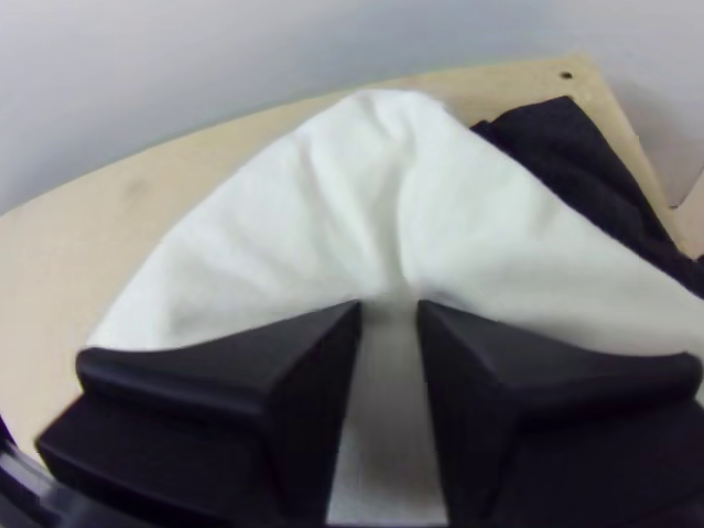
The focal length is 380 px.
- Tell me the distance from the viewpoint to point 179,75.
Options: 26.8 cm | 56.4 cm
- 26.8 cm
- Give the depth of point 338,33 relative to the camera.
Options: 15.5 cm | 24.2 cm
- 24.2 cm
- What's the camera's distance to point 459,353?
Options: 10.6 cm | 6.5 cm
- 6.5 cm
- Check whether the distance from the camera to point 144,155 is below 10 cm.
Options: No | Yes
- No
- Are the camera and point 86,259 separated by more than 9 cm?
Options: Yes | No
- Yes
